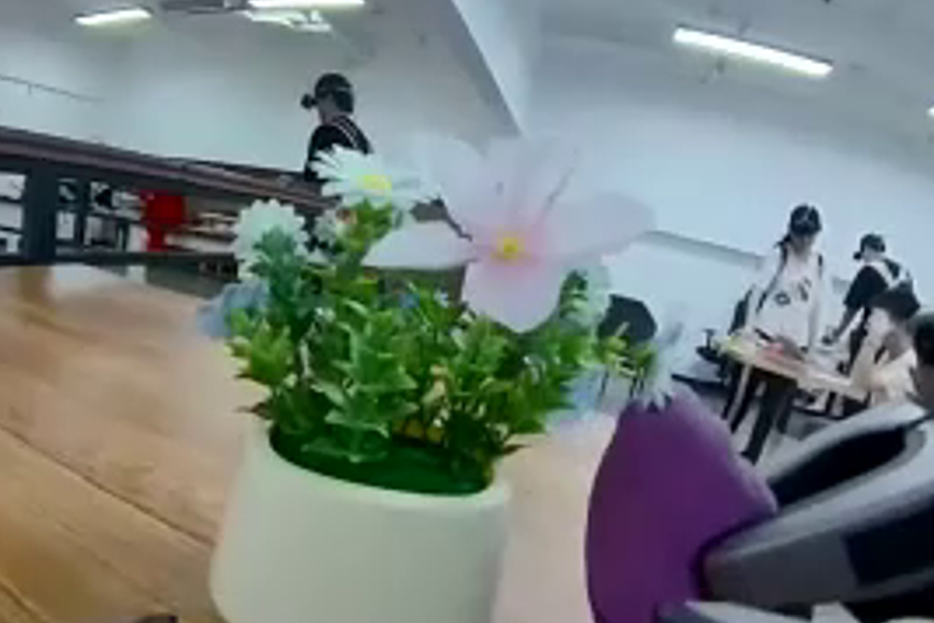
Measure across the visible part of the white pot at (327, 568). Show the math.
Real size ≈ 11.1 cm
Opposite edges: (220, 527), (496, 593)
Size in the image = √((496 - 220)² + (593 - 527)²) = 284 px
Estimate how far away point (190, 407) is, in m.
0.399
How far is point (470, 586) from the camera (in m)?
0.191
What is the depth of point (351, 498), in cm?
17.7
